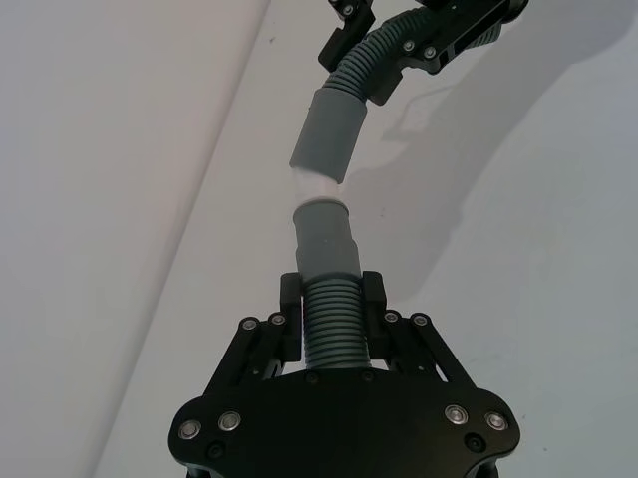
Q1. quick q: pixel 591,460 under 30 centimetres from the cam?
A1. yes

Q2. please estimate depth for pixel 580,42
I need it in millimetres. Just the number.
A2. 275

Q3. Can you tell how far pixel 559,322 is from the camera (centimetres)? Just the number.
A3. 18.7

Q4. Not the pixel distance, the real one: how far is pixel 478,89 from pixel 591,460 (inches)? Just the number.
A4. 9.6

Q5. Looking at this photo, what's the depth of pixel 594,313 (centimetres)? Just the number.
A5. 18.4

